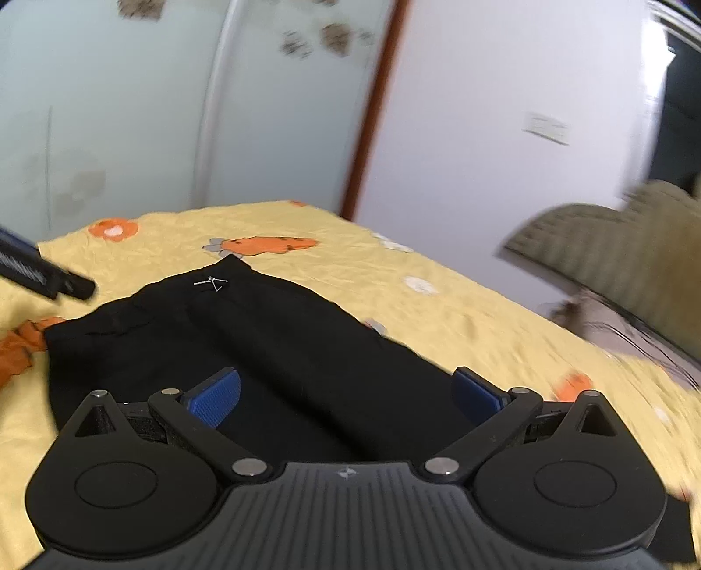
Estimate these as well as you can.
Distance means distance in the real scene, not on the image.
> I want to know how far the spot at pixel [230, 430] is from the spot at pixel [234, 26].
102.0 centimeters
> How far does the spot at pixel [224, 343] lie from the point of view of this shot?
30.4 centimeters from the camera.
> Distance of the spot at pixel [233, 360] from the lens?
About 29.5 centimeters from the camera.
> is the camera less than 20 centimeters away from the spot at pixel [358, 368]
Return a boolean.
false
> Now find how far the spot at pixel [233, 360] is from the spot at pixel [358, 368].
They're about 12.1 centimeters apart.
